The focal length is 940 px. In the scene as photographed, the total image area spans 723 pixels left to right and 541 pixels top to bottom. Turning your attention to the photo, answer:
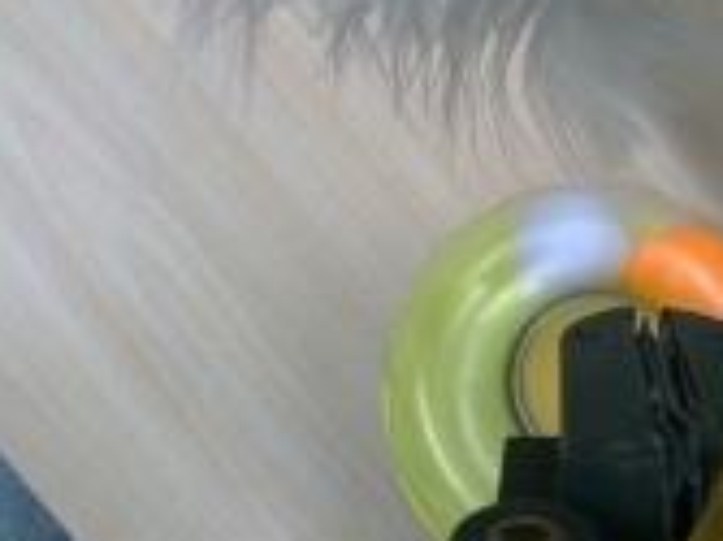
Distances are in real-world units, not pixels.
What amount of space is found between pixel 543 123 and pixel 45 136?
0.14 metres

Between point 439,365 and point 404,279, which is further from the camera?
point 404,279

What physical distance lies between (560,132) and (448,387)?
0.12 meters

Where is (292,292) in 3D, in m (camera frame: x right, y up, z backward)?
(-0.018, -0.006, -0.271)

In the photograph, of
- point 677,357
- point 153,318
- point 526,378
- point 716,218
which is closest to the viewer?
point 677,357

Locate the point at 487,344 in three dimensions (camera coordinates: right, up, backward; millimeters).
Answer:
(22, -13, -166)

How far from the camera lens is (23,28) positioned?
0.939 feet

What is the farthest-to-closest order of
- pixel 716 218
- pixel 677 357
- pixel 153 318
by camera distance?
pixel 153 318 → pixel 716 218 → pixel 677 357

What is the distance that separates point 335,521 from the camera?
266 mm

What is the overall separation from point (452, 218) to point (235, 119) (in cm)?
6.5

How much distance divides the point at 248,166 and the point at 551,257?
0.13m

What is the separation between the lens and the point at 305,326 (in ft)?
0.89

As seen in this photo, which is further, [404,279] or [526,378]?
[404,279]

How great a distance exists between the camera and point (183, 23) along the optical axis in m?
0.28

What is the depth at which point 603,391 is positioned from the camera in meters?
0.09

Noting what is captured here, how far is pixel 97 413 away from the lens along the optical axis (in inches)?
10.95

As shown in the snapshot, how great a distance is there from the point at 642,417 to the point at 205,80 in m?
0.21

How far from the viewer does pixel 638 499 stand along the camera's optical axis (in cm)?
7.9

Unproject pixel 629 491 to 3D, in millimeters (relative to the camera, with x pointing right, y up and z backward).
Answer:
(24, -20, -80)

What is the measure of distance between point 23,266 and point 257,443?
80 millimetres

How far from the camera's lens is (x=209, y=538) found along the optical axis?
27.2 centimetres

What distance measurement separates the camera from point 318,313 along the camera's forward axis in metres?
0.27

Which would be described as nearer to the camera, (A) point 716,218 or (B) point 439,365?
(B) point 439,365
